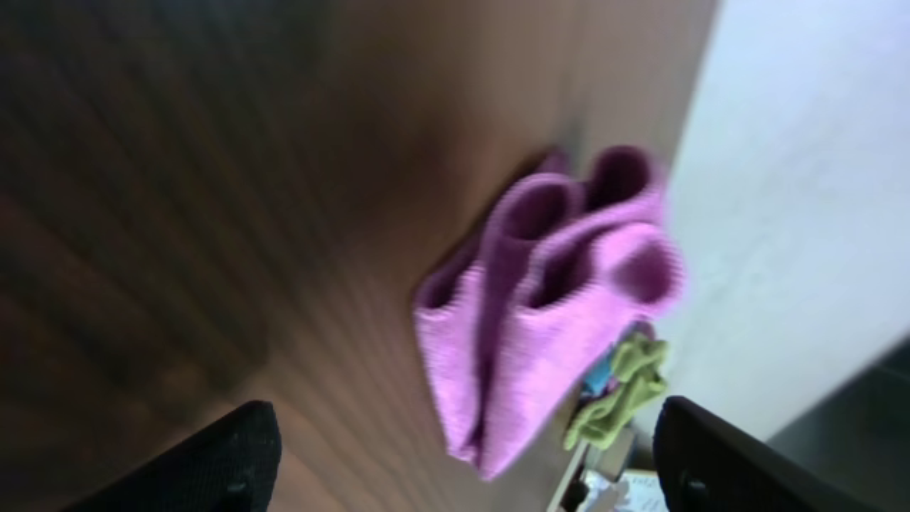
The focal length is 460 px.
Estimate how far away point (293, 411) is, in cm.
13.0
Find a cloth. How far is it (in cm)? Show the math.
Location: (640, 354)
Opposite edges: (594, 445), (657, 341)
Size in pixels = √((657 - 594)² + (445 - 341)²) = 122 px
True size ≈ 19.4 cm
Depth = focal length · true size / size in pixels = 460 · 19.4 / 122 = 73.1 cm
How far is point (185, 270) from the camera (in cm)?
8.6
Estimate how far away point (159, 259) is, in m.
0.08
